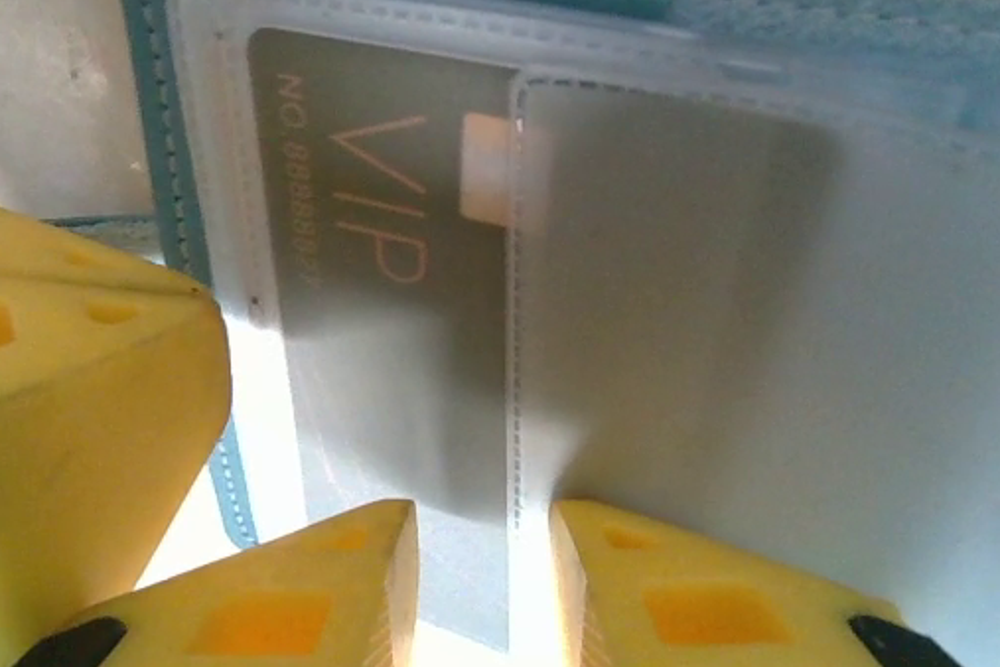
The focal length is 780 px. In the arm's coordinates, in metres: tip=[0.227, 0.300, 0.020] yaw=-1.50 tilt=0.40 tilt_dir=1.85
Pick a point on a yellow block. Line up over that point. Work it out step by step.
Yellow block: at (32, 391)
Where the gripper would land: (504, 501)
Gap right in the picture ≈ -0.022 m
Gap up in the picture ≈ 0.041 m
Picture right, in the arm's axes = (cos(yaw), sin(yaw)) = (cos(-1.50), sin(-1.50)) = (0.071, -0.997)
Picture up, in the arm's axes = (-sin(yaw), cos(yaw)) = (0.997, 0.071)
Move = gap right · picture right + gap up · picture up = -0.022 · (0.071, -0.997) + 0.041 · (0.997, 0.071) = (0.039, 0.025) m
Target = tip + move = (0.227, 0.300) + (0.039, 0.025) = (0.266, 0.325) m
Length of the move = √(0.039² + 0.025²) = 0.046 m
Lined up already (within 0.02 m)? 0.046 ≥ 0.02, so no
